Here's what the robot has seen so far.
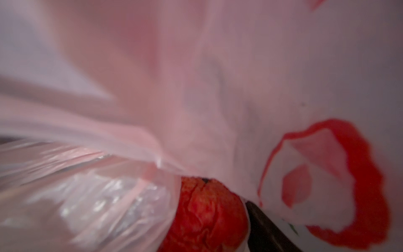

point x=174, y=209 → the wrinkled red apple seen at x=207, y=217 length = 1.9 centimeters
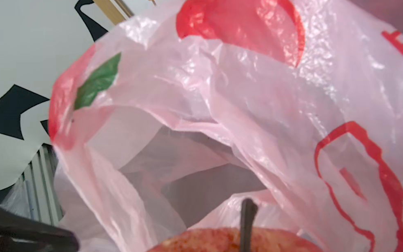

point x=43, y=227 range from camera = 16.6 centimeters
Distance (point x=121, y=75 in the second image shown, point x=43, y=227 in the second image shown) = 9.7 centimeters
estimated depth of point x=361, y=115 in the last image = 8.6 centimeters
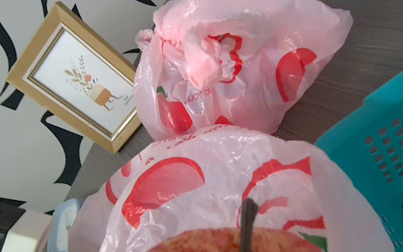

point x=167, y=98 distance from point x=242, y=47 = 10.7 centimeters
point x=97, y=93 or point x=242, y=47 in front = point x=242, y=47
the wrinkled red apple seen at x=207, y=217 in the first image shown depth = 7.6 centimeters
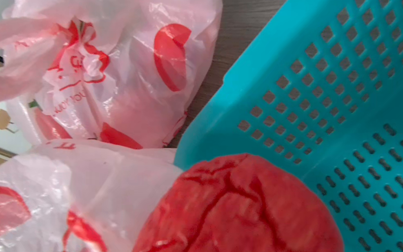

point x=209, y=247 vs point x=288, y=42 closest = point x=209, y=247
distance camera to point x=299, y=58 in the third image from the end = 10.3 centimeters
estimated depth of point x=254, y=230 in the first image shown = 8.2 centimeters
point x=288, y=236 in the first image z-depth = 13.9 centimeters
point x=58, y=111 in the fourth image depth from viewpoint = 26.2 centimeters
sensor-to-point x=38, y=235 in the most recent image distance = 13.5 centimeters
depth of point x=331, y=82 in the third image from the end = 9.4 centimeters
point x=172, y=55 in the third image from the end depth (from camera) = 12.5 centimeters
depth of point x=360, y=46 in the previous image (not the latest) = 30.2 centimeters
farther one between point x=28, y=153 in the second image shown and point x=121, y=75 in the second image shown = point x=28, y=153 in the second image shown
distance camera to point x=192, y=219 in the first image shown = 7.7 centimeters
